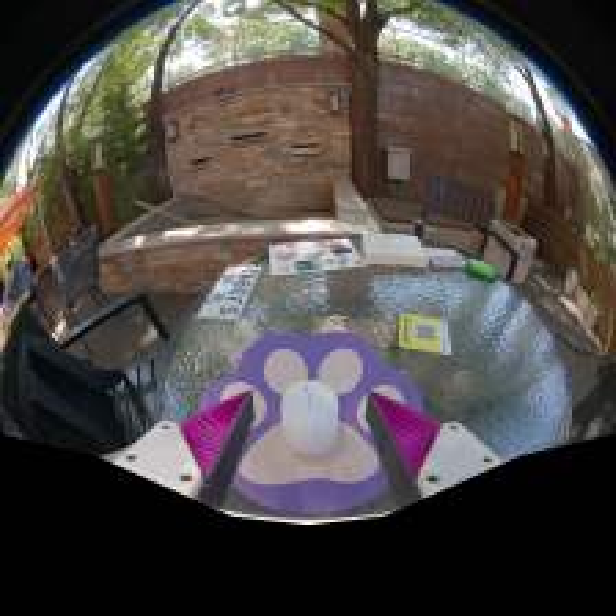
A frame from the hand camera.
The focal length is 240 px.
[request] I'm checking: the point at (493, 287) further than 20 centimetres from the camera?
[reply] Yes.
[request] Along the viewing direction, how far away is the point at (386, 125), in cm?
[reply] 236.9 centimetres.
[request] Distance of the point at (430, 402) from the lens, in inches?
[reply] 10.4 inches.
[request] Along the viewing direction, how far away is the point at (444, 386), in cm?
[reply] 27.9 centimetres.
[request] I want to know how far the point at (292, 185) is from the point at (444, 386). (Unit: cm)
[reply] 312.5 centimetres.
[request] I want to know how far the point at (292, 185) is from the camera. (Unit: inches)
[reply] 113.0 inches.
